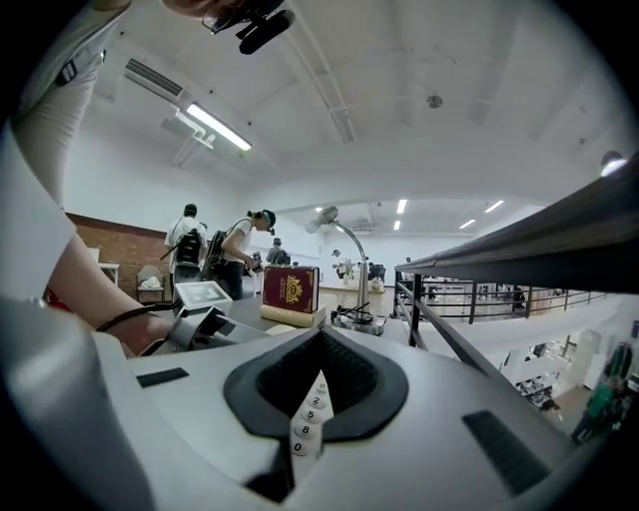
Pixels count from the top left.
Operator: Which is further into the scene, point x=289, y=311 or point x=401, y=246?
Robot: Point x=401, y=246.
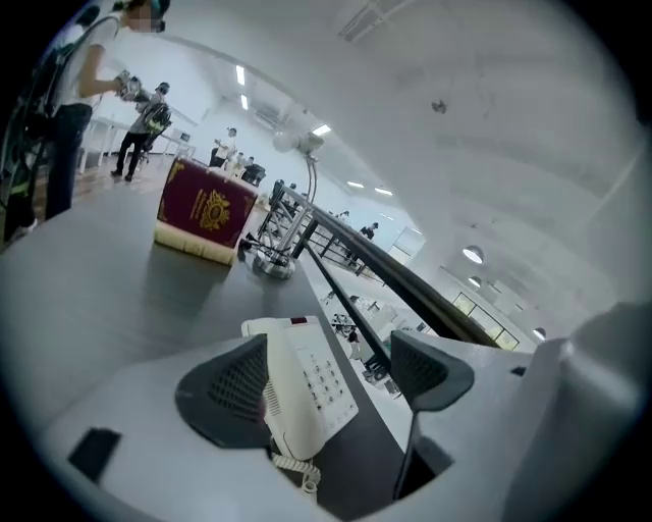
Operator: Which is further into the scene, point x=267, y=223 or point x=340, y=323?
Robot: Point x=340, y=323.
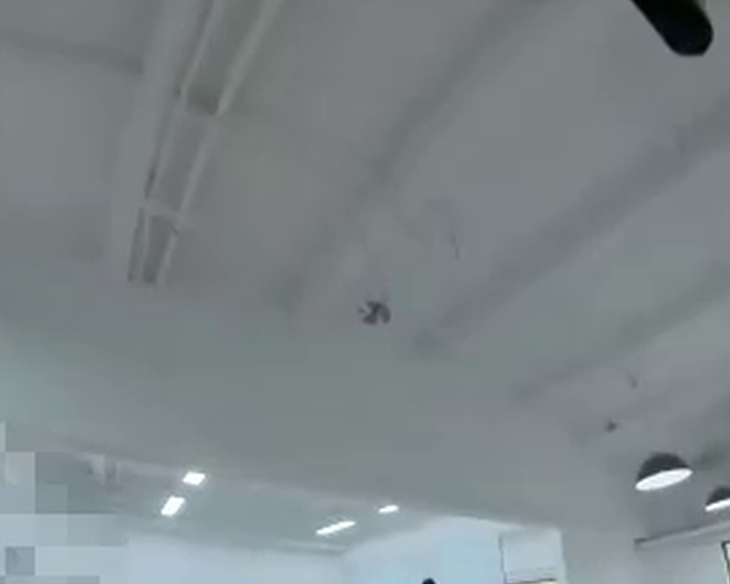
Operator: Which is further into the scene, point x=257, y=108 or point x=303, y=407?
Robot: Point x=303, y=407.
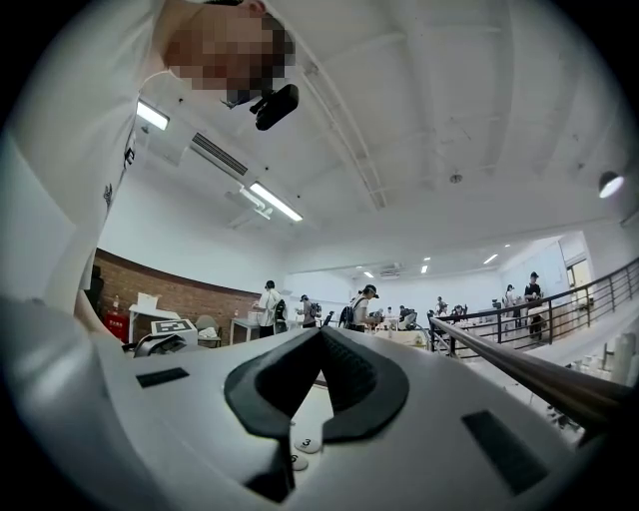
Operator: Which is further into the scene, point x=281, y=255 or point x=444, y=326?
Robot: Point x=281, y=255.
